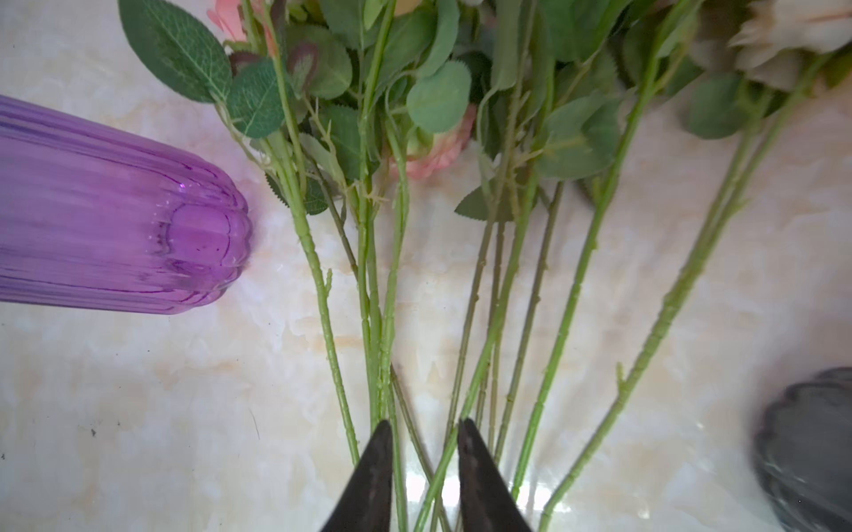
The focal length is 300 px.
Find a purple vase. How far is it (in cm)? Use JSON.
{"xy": [125, 226], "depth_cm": 14.6}
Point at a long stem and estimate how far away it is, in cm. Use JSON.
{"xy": [519, 364], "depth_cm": 19.0}
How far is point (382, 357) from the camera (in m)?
0.18
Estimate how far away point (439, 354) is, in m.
0.20
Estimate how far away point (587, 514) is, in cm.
18.0
